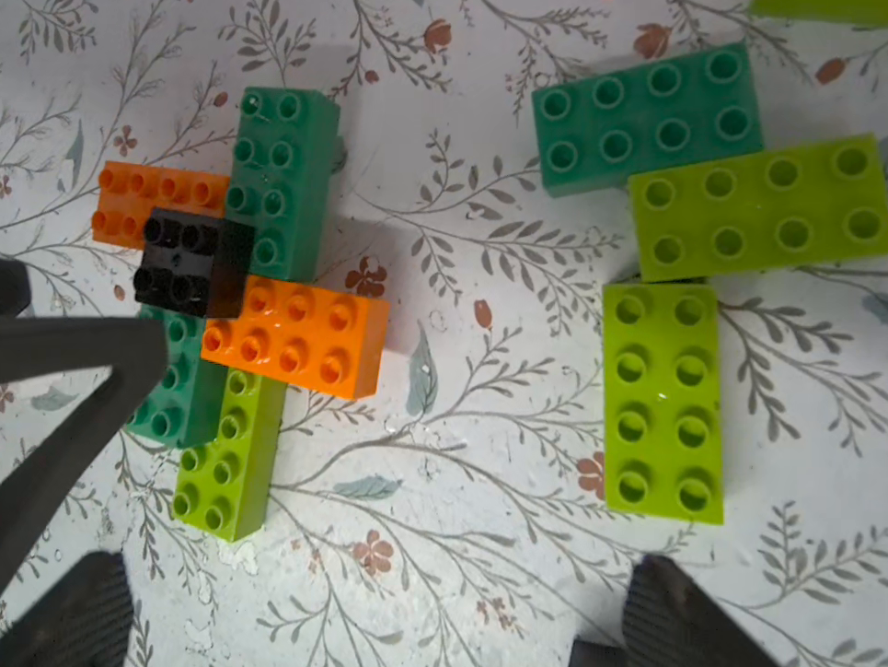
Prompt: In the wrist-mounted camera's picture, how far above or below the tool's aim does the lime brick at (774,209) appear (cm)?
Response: 1.7 cm up.

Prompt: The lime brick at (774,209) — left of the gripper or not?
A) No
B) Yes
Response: A) No

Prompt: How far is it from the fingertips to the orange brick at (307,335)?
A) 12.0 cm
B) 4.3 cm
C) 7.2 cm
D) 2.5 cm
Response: A) 12.0 cm

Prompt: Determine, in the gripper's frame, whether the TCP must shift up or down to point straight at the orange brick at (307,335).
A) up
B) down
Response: B) down

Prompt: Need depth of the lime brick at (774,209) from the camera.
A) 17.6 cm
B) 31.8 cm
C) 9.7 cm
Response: A) 17.6 cm

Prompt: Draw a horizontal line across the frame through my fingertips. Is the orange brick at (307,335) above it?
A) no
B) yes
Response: B) yes

